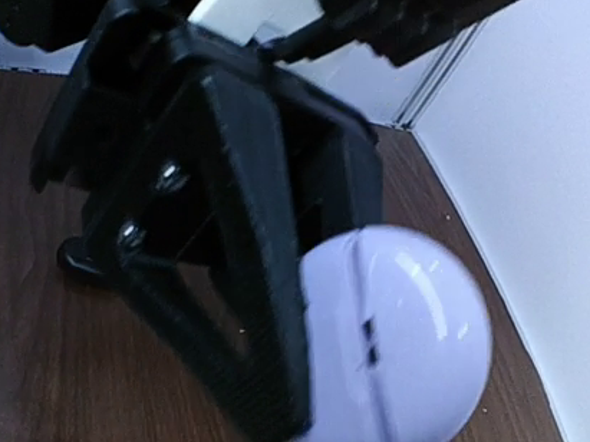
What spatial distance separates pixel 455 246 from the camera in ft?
2.245

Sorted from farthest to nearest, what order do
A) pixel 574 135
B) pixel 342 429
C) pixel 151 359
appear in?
pixel 574 135, pixel 151 359, pixel 342 429

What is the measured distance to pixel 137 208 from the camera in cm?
11.5

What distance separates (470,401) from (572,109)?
65.5 cm

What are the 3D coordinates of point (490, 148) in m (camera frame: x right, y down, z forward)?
(0.313, -0.114, 0.733)

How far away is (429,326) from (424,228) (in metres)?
0.610

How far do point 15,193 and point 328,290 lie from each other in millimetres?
435

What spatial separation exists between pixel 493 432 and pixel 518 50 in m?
0.550

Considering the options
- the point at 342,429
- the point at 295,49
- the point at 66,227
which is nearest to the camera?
the point at 342,429

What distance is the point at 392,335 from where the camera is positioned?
86 mm

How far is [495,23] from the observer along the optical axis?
2.361 ft

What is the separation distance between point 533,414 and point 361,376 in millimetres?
584

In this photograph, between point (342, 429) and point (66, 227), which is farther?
point (66, 227)

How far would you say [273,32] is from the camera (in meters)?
0.128

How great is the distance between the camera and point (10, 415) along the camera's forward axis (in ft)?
0.986

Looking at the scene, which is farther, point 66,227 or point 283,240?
point 66,227

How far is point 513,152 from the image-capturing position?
69.3 cm

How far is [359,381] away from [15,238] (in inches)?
16.06

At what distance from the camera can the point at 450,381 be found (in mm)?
83

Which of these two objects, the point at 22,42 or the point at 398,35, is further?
the point at 22,42

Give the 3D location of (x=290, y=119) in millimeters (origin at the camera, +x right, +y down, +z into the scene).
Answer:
(-1, -27, 128)

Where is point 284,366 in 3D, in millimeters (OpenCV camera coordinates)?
(-2, 28, 90)

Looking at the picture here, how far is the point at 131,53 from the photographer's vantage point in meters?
0.111
